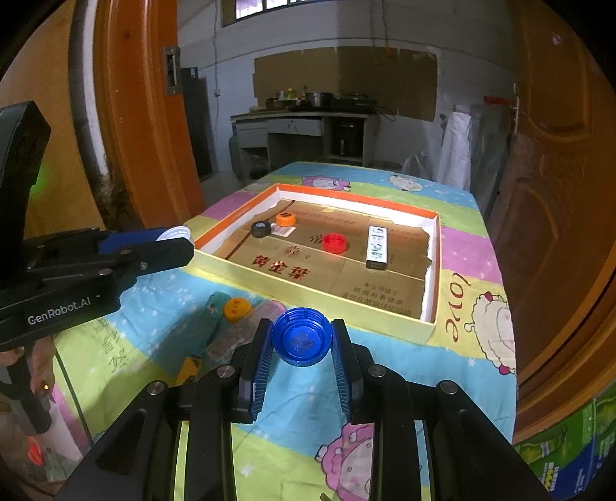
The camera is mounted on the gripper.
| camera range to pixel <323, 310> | 9.0in |
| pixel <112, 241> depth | 5.0in |
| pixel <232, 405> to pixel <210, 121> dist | 125.5in |
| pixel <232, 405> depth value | 2.5in |
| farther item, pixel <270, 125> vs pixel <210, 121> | Pixel <210, 121> |
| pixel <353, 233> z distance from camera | 13.4in |
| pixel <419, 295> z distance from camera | 9.6in |
